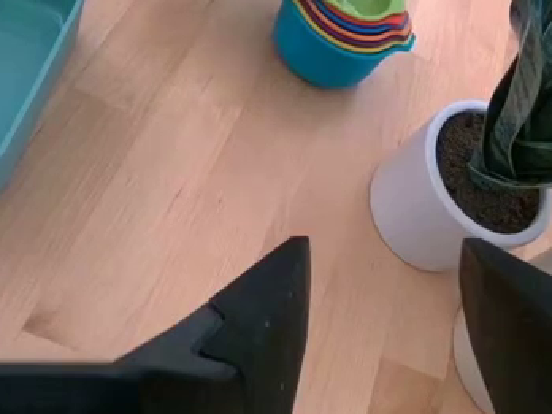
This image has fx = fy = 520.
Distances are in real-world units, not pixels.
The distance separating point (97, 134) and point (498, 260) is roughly twenty-seven centimetres.
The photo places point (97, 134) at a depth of thirty-one centimetres.
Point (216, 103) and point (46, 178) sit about eleven centimetres from each other.
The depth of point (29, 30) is thirty-one centimetres.
